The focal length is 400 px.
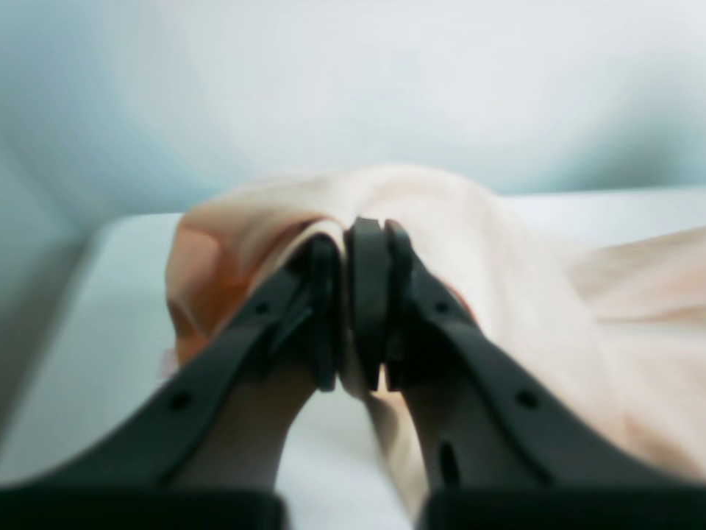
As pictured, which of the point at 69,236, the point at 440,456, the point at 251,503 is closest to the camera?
the point at 251,503

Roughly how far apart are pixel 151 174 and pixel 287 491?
0.509 meters

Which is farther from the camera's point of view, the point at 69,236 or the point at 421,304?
the point at 69,236

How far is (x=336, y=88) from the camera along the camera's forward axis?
20.86 inches

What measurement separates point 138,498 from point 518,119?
61.3cm

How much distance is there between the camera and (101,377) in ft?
1.373

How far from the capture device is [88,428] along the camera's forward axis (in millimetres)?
381

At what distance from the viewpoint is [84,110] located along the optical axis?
562mm

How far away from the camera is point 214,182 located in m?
0.632

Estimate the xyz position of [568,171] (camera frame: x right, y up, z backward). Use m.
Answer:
(0.327, 0.142, -0.601)

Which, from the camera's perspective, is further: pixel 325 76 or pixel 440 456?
pixel 325 76

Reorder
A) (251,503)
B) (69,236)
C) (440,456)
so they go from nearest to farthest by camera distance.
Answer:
(251,503)
(440,456)
(69,236)

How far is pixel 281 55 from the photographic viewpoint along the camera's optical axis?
50.5cm

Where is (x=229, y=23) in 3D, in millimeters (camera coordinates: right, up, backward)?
(-149, 289, -482)

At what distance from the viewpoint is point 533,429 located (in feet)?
0.187

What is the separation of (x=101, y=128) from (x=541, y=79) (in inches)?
24.12

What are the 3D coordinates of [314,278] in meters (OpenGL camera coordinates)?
(-0.009, -0.003, -0.097)

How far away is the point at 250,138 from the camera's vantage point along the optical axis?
580 mm

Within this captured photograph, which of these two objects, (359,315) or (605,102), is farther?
(605,102)

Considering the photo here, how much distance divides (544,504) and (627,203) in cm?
63.4

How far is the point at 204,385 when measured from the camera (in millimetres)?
65

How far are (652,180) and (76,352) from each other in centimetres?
81.5

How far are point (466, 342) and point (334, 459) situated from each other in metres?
0.319
